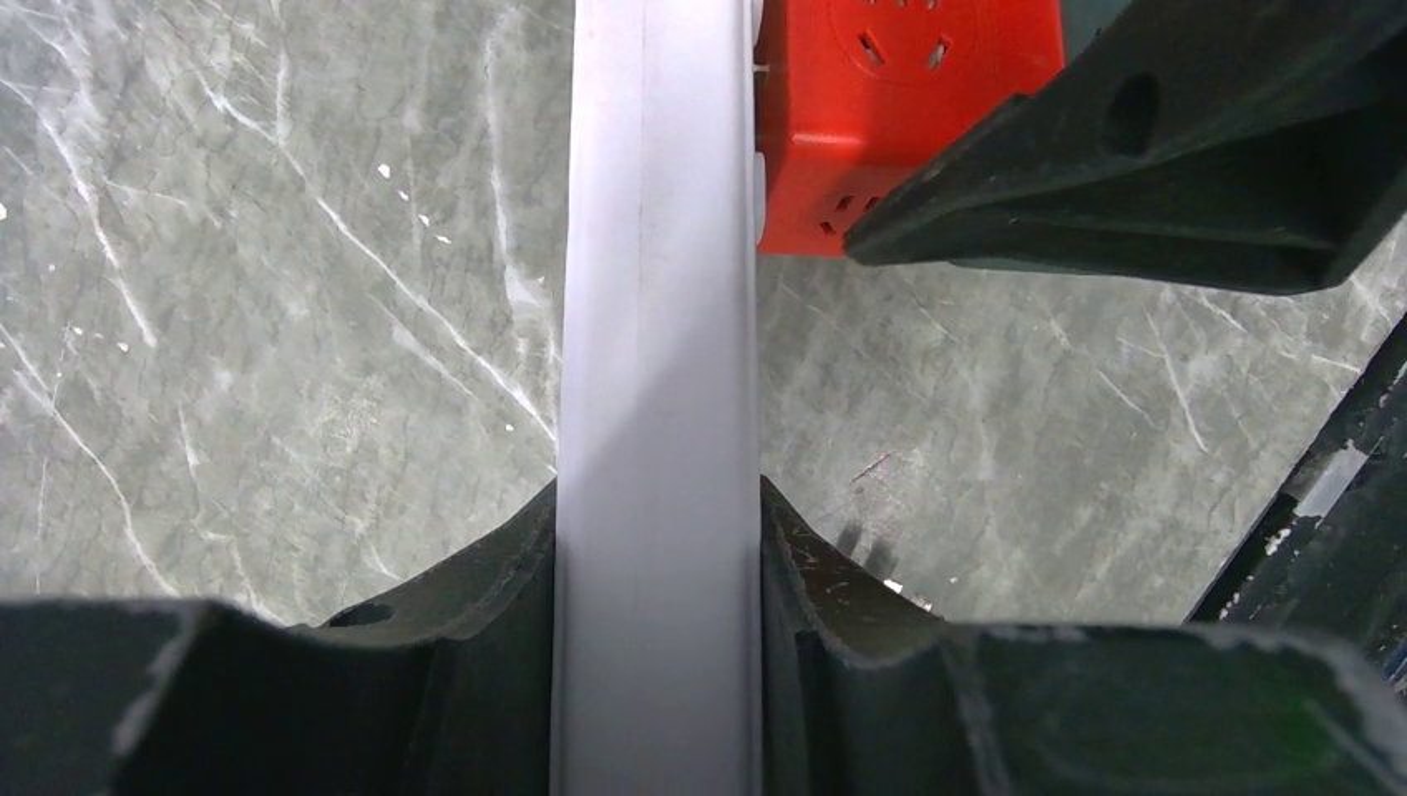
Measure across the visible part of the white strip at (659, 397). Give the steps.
True size ≈ 2.9 cm
Opposite edges: (561, 397), (757, 397)
Apparent size = 757 - 561 = 196 px
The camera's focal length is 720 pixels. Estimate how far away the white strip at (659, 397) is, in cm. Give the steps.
Depth = focal length × true size / apparent size = 720 × 2.9 / 196 = 10.7 cm
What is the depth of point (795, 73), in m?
0.14
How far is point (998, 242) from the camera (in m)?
0.13
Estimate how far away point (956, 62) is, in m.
0.14
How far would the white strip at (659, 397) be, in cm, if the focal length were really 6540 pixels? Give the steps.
Depth = focal length × true size / apparent size = 6540 × 2.9 / 196 = 96.8 cm
